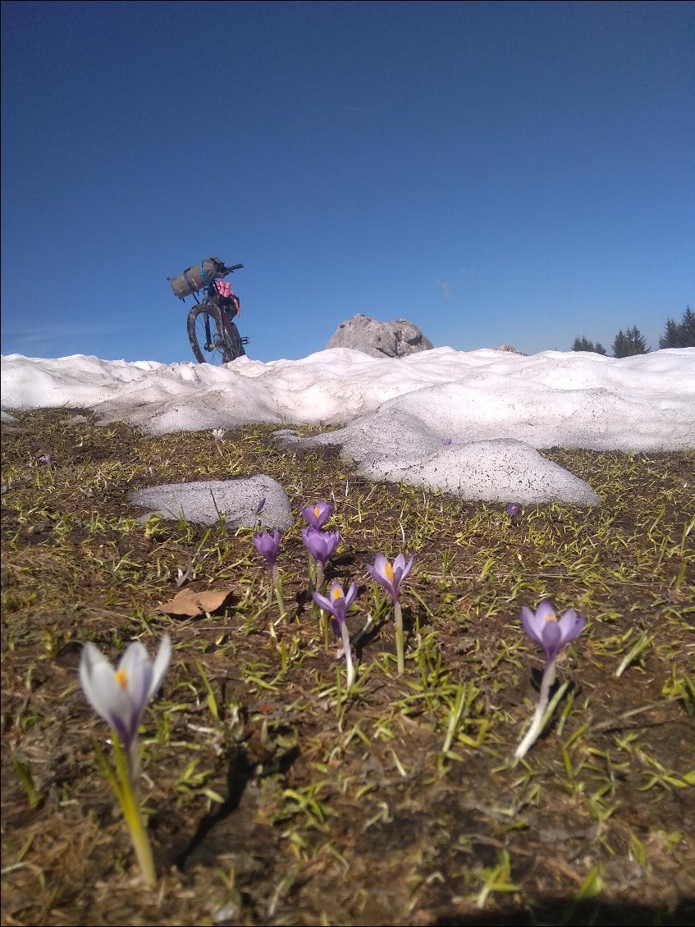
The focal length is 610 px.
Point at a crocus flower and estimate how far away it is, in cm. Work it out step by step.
Position in the image: (124, 721)
Endpoints: (126, 649), (148, 886)
Size in the image = √((148 - 126)² + (886 - 649)²) = 238 px
Physical size ≈ 10.9 cm
Distance = focal length · physical size / size in the image = 610 · 10.9 / 238 = 27.9 cm
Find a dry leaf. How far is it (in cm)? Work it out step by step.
Position in the image: (194, 601)
Endpoints: (154, 610), (229, 594)
Size in the image = √((229 - 154)² + (610 - 594)²) = 77 px
Physical size ≈ 6.2 cm
Distance = focal length · physical size / size in the image = 610 · 6.2 / 77 = 49.1 cm
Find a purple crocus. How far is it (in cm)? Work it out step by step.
Position in the image: (551, 649)
Endpoints: (520, 758), (550, 599)
Size in the image = √((550 - 520)² + (758 - 599)²) = 162 px
Physical size ≈ 9.6 cm
Distance = focal length · physical size / size in the image = 610 · 9.6 / 162 = 36.1 cm
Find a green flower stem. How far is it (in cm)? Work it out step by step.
Position in the image: (130, 807)
Endpoints: (113, 732), (154, 887)
Size in the image = √((154 - 113)² + (887 - 732)²) = 160 px
Physical size ≈ 7.3 cm
Distance = focal length · physical size / size in the image = 610 · 7.3 / 160 = 27.8 cm
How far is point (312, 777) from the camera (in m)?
0.350
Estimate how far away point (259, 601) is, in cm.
51.9
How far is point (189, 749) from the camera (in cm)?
35.8
